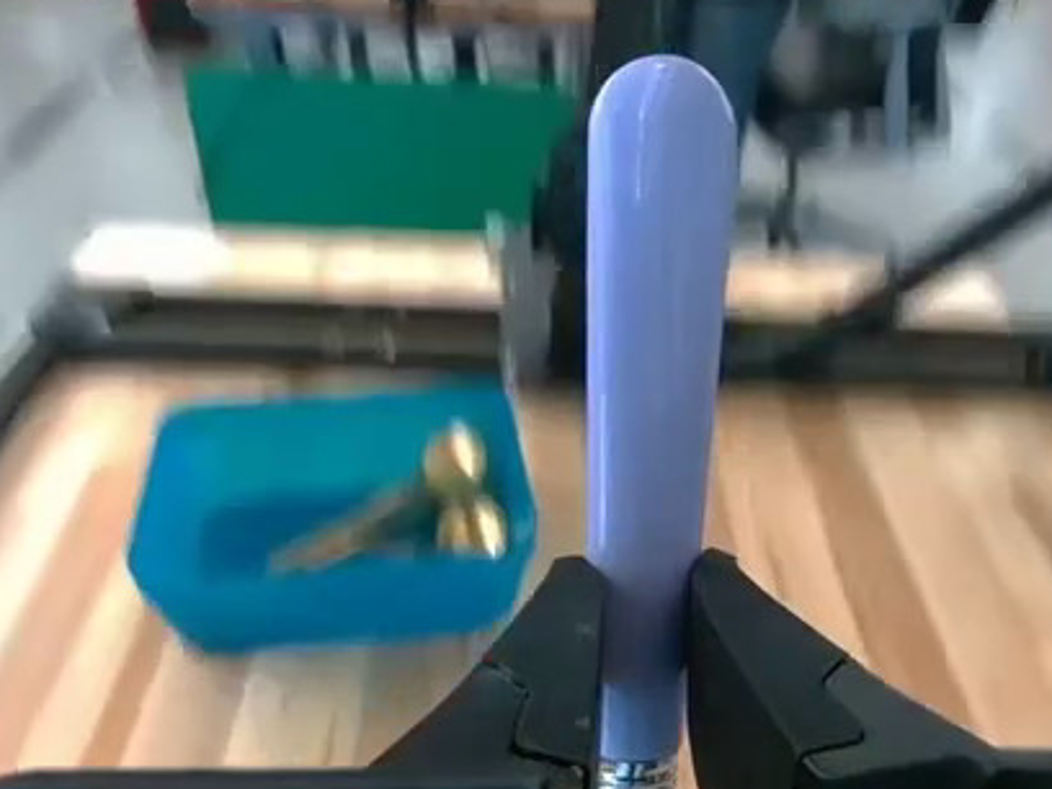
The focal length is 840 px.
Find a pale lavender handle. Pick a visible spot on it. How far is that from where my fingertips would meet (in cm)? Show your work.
Where the fingertips would meet: pixel (637, 598), depth: about 11.0 cm
Pale lavender handle: pixel (661, 122), depth: about 8.3 cm
Forward = object depth - fingertip depth = 8.3 - 11.0 = -2.7 cm
Right of the fingertips: about 0.0 cm
Down from the fingertips: about -5.2 cm
Total distance = sqrt(forward^2 + right^2 + down^2) = sqrt((-2.7)^2 + 0.0^2 + (-5.2)^2) = 5.9 cm
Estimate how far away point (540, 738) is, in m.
0.06
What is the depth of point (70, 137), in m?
2.90
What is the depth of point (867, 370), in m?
0.60
